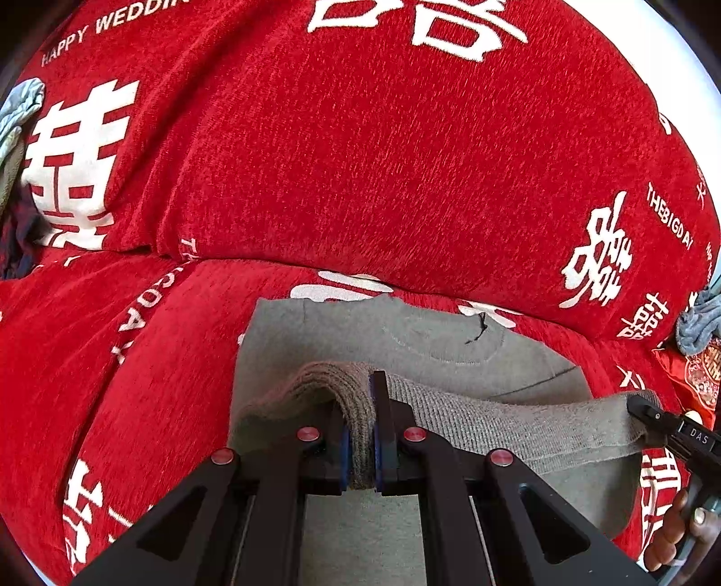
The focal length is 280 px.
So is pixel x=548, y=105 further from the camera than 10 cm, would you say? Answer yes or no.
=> Yes.
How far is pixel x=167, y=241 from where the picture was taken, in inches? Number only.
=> 12.1
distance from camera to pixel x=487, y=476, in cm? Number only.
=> 6.3
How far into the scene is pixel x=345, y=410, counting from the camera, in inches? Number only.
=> 3.7
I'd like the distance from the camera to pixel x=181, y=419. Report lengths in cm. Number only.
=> 18.1
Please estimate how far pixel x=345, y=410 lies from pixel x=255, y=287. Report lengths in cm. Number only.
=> 25.7
